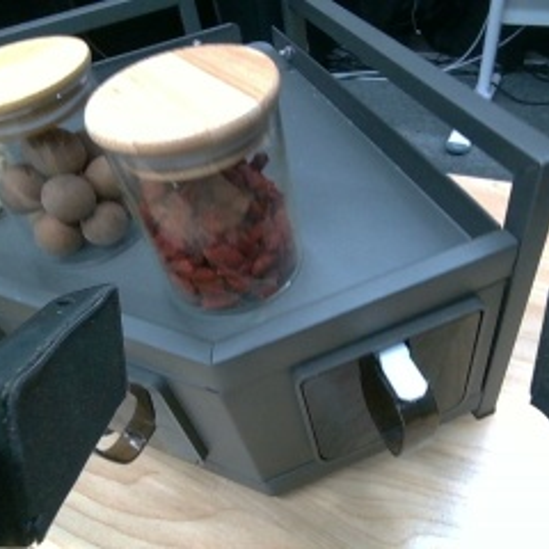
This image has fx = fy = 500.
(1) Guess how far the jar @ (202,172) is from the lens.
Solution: 15.3 centimeters
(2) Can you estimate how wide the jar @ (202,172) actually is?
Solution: 5.4 centimeters
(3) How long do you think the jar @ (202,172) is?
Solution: 9.9 centimeters
